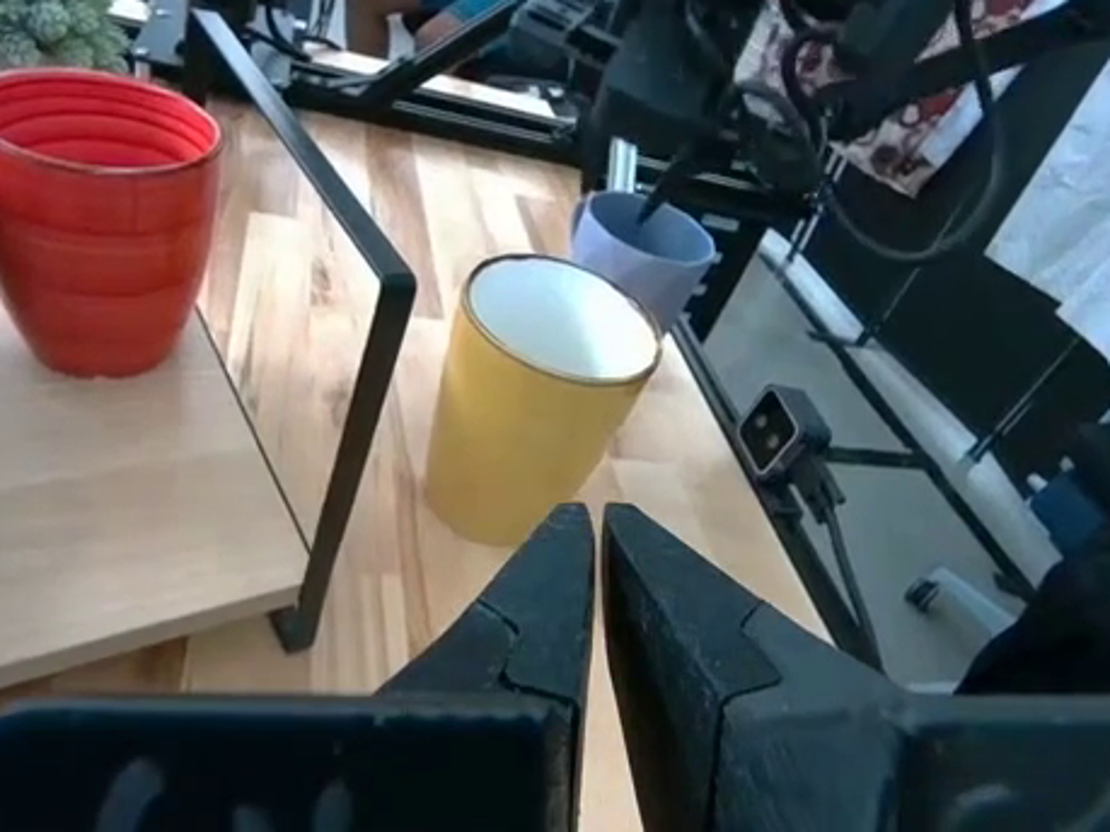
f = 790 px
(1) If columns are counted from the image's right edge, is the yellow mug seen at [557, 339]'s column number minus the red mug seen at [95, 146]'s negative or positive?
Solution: Negative.
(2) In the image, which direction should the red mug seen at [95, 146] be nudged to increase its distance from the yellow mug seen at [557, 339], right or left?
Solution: Left.
